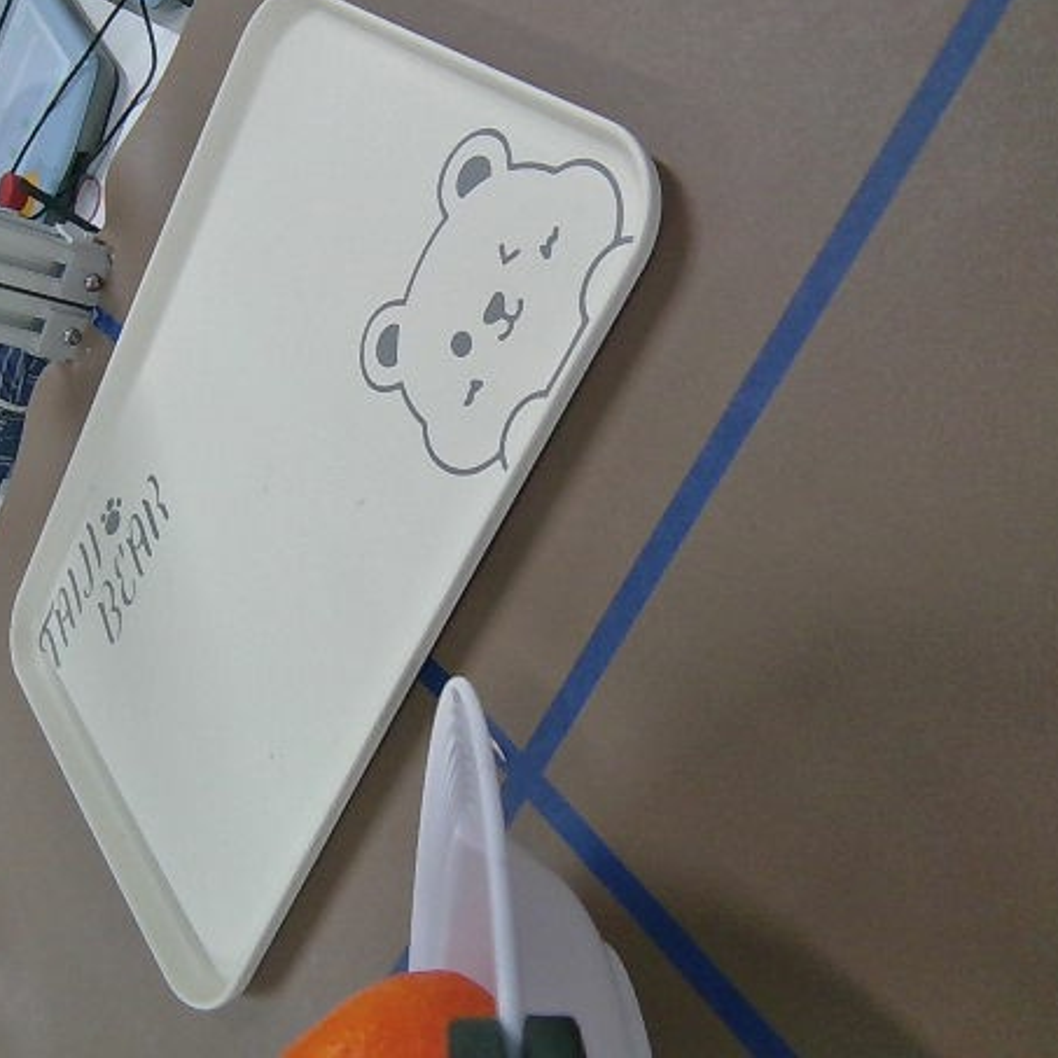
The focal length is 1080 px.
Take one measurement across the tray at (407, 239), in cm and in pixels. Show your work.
Real size ≈ 37.8 cm
Edges: (114, 875), (480, 66)
Size in the image = sqrt((480 - 114)^2 + (875 - 66)^2) = 888 px
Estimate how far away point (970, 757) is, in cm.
25.4
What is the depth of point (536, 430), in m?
0.342
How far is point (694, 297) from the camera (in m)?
0.322
